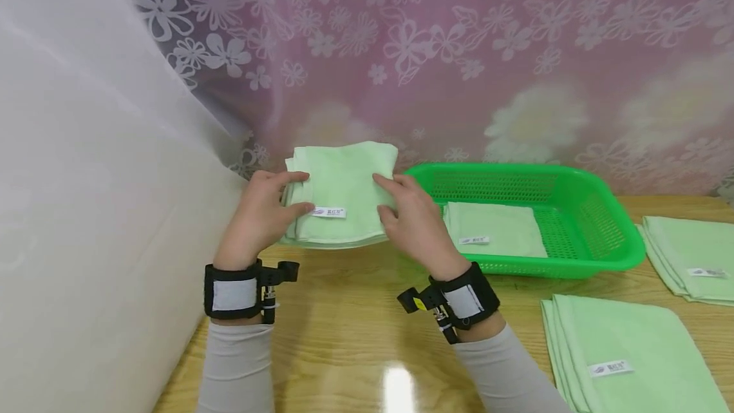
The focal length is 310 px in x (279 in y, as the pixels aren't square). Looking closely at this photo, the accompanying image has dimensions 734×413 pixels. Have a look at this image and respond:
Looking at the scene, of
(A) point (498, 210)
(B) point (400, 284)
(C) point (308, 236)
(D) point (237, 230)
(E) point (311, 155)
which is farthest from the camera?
(A) point (498, 210)

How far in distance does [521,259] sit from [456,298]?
0.788ft

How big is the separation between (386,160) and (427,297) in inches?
8.77

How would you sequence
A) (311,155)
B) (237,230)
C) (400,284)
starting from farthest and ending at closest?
1. (400,284)
2. (311,155)
3. (237,230)

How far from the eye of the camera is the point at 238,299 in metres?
0.310

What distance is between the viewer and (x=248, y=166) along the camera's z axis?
649 mm

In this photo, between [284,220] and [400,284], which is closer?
[284,220]

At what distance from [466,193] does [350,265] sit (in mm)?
306

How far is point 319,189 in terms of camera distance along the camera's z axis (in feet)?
1.534

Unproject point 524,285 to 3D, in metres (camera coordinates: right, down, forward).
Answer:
(0.268, 0.148, 0.515)

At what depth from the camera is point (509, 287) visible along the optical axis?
514 mm

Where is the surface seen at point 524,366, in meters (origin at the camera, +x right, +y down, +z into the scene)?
(0.156, 0.176, 0.300)

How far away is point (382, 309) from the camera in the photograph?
508mm

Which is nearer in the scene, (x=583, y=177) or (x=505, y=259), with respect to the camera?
(x=505, y=259)

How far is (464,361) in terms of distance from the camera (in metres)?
0.325

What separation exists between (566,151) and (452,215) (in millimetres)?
256

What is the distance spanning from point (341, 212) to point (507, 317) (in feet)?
1.038

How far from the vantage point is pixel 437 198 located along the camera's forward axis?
2.231ft

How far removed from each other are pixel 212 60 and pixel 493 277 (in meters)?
0.577

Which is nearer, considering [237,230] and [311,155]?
[237,230]

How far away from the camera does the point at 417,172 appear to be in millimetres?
652

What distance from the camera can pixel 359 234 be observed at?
1.415 feet

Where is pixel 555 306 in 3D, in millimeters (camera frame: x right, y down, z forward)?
(293, 172, 470)
